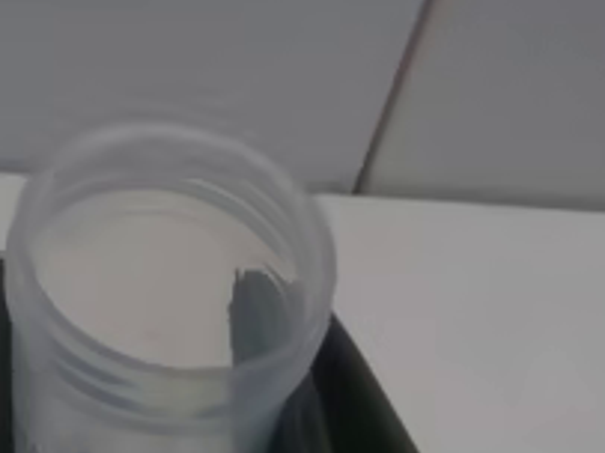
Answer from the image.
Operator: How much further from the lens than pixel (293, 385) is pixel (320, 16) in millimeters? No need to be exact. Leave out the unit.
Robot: 249
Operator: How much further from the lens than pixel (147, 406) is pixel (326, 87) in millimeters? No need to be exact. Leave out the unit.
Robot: 277
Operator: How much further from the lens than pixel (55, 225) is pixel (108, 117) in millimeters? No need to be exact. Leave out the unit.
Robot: 248
